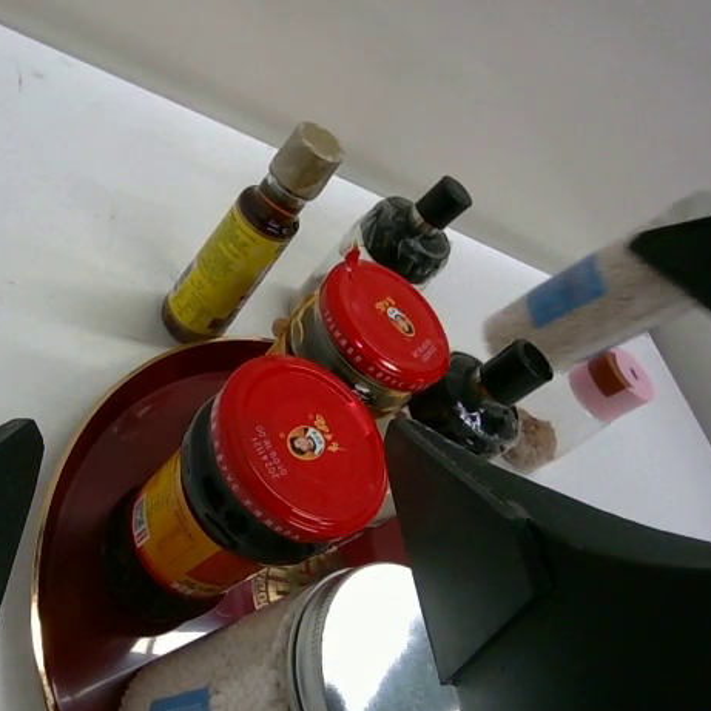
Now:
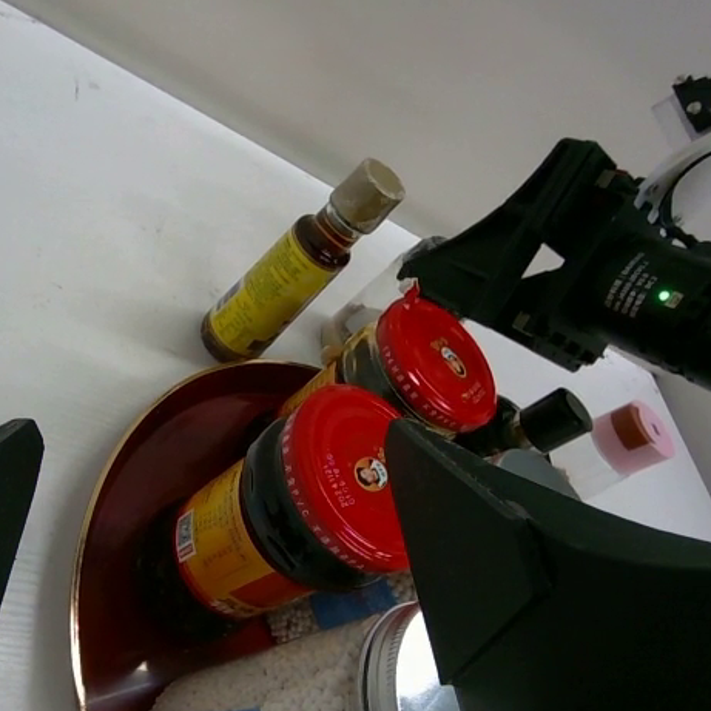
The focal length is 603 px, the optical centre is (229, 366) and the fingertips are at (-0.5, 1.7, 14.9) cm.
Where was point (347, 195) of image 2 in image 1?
[284, 162]
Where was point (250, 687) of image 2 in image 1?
[202, 666]
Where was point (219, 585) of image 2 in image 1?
[175, 567]
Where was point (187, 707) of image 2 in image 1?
[152, 690]
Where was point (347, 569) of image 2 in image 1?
[289, 542]
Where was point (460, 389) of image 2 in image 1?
[408, 348]
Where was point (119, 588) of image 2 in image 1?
[86, 578]
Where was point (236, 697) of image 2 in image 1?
[191, 678]
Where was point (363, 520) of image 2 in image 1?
[297, 490]
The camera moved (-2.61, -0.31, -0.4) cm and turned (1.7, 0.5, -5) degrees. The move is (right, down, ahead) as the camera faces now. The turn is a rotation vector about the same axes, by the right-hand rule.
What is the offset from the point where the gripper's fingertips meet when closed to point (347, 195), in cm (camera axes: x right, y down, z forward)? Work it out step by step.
Same point in image 1: (284, 162)
Lens distortion: small
With the camera's turn undone = (284, 162) rotated by (-1.7, -0.5, 5) degrees = (295, 187)
Shift in x = 295 - 347 = -52 px
Pixels from centre = 295 - 229 = 66 px
Depth = (focal length × move right - pixels from centre × move ahead) / shift = (603 × (-2.61) - 66 × (-0.4)) / (-52) = (-1573.83 - (-26.4)) / (-52) = -1547.43 / (-52) = 29.8 cm
Right of the camera = (x - centre x) × depth / focal length = (347 - 229) × 29.8 / 603 = 5.8 cm
Down from the camera = (y - centre y) × depth / focal length = (195 - 366) × 29.8 / 603 = -8.5 cm
Offset = (right, down, depth) - fingertips = (5.8, -8.5, 29.8) - (-0.5, 1.7, 14.9) = (6.3, -10.2, 14.9) cm
Would the fingertips close on that exact spot? no
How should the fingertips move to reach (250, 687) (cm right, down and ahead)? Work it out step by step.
Same point in image 1: (202, 666)
Lens distortion: small
With the camera's turn undone = (202, 666) rotated by (-1.7, -0.5, 5) degrees = (169, 685)
Shift in x = 169 - 250 = -81 px
Pixels from centre = 169 - 229 = -60 px
Depth = (focal length × move right - pixels from centre × move ahead) / shift = (603 × (-2.61) - (-60) × (-0.4)) / (-81) = (-1573.83 - 24) / (-81) = -1597.83 / (-81) = 19.7 cm
Right of the camera = (x - centre x) × depth / focal length = (250 - 229) × 19.7 / 603 = 0.7 cm
Down from the camera = (y - centre y) × depth / focal length = (687 - 366) × 19.7 / 603 = 10.5 cm
Offset = (right, down, depth) - fingertips = (0.7, 10.5, 19.7) - (-0.5, 1.7, 14.9) = (1.2, 8.8, 4.8) cm
Would the fingertips close on that exact spot? no
